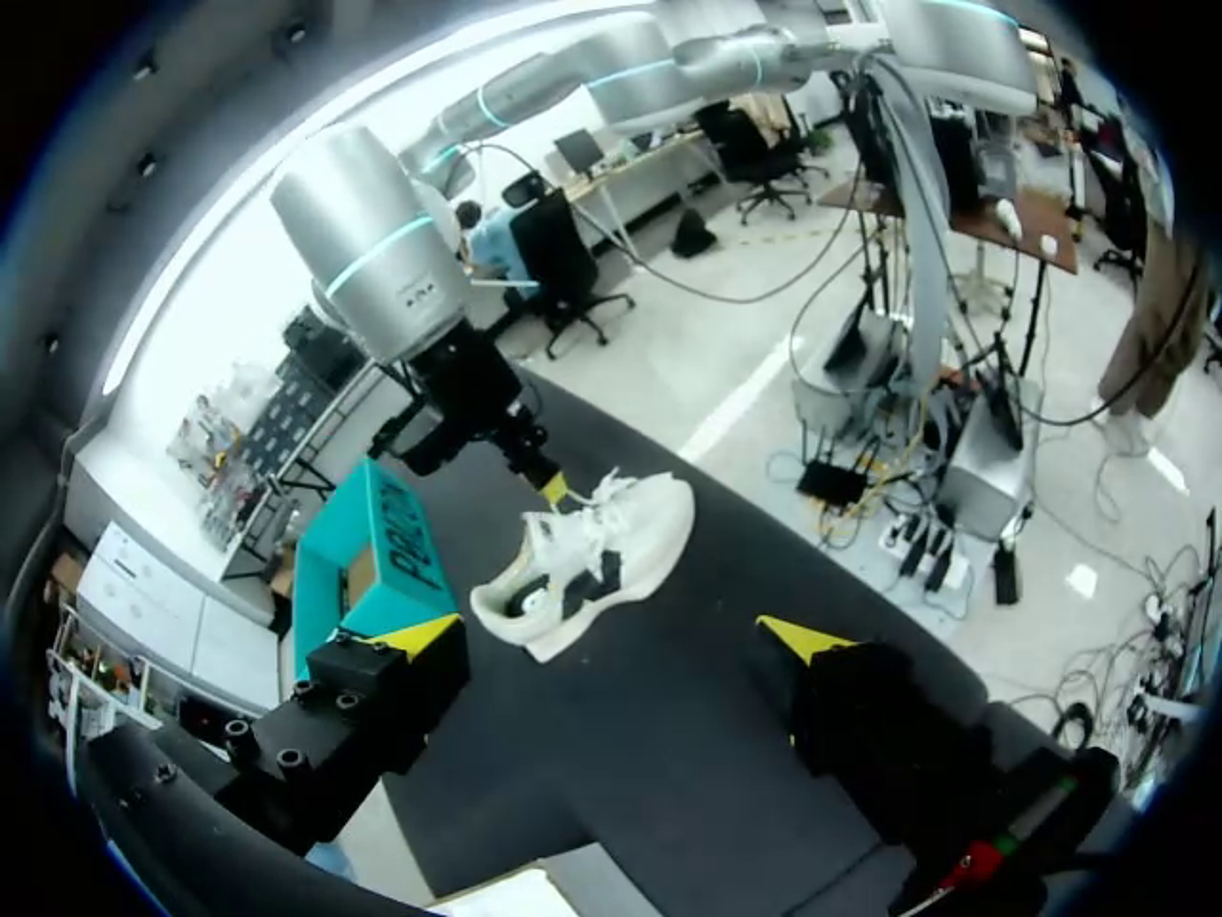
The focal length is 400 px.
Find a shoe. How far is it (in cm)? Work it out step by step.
Location: (587, 562)
Edges: (482, 622), (690, 489)
Size in the image = √((690 − 482)² + (622 − 489)²) = 247 px
Real size ≈ 27.5 cm
Distance = focal length × real size ÷ size in the image = 400 × 27.5 ÷ 247 = 44.5 cm
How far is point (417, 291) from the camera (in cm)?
22.8
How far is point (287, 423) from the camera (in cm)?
215.4
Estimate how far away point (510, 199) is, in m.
1.703
